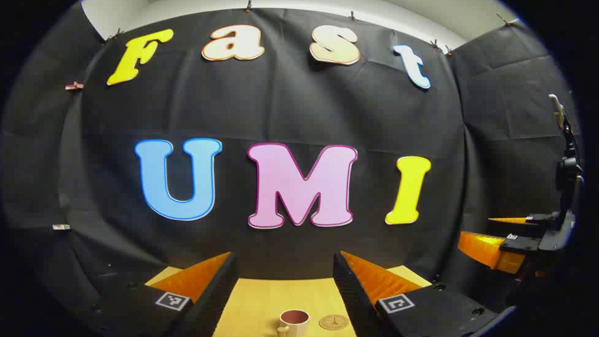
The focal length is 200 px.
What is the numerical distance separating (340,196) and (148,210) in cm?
69.0

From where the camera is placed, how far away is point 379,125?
64.3 cm

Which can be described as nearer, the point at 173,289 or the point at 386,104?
the point at 173,289

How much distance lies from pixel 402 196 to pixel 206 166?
0.699 metres

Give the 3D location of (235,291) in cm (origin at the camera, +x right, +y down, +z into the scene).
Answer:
(-24.0, 53.8, 59.3)

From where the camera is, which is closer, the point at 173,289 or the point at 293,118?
the point at 173,289

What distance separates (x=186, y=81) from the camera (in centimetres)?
55.8

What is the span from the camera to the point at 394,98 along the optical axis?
646 mm

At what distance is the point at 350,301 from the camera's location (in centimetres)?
9.2

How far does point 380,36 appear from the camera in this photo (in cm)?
65.8

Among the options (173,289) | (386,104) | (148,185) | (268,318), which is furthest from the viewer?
(386,104)

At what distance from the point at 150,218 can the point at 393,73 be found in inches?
44.67

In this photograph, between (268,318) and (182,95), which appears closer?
(268,318)

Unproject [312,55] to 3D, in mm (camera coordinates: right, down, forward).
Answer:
(54, -466, 606)

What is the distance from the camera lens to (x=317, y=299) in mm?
566

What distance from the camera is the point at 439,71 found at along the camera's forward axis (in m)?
0.681

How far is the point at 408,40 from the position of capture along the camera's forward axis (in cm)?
67.9

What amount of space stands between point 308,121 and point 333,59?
0.296 m

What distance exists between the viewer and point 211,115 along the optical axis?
1.890ft

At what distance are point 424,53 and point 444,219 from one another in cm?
91.2

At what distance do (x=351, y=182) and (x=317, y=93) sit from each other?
35.9cm

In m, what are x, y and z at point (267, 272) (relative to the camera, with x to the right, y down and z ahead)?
(-0.114, 0.441, 0.639)

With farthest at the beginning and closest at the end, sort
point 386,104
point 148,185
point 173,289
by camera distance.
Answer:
point 386,104, point 148,185, point 173,289
